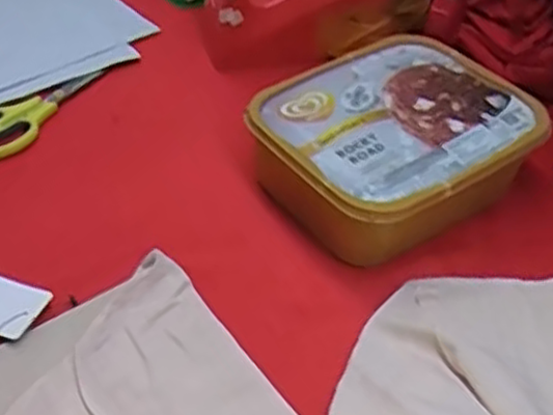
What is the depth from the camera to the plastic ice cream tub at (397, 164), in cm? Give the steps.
Edges: (274, 199), (510, 82)
True span across the view ≈ 21.1 cm
Span in pixels = sqrt((510 - 274)^2 + (199 - 82)^2) = 263 px
Focal length ≈ 750 px
Distance from the camera = focal length * true span / span in pixels = 750 * 21.1 / 263 = 60.2 cm
